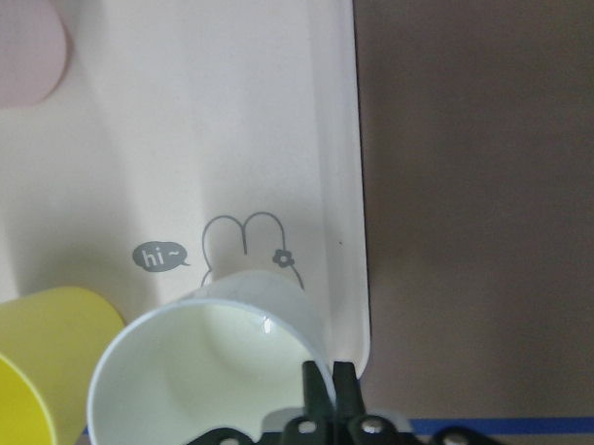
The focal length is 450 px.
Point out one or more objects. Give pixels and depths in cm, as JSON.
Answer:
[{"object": "white cup", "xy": [195, 382], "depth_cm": 20.0}, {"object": "cream tray", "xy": [229, 137], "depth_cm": 21.4}, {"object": "yellow cup", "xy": [36, 371], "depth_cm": 15.8}, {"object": "small rabbit drawing", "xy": [252, 247], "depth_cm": 22.5}]

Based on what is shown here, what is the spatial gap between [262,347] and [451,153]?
0.128 m

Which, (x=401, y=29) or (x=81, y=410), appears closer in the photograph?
(x=81, y=410)

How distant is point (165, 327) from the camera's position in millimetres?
188

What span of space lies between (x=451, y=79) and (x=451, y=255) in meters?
0.083

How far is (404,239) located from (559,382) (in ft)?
0.365

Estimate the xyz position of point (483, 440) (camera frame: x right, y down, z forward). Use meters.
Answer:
(0.044, 0.052, 0.106)

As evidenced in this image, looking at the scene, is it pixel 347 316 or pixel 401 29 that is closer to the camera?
pixel 401 29

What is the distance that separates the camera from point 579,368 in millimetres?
228

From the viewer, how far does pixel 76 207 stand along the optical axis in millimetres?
227

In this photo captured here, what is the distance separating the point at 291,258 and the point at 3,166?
0.492 feet

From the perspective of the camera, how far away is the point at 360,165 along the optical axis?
0.211 m

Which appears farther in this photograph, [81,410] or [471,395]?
[471,395]

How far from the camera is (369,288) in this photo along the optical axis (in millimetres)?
227

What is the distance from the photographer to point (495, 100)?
0.670 ft

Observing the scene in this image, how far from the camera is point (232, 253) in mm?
226

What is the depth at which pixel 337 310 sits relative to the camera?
8.96 inches

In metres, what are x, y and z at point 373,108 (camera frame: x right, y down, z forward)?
(0.035, -0.053, 0.209)
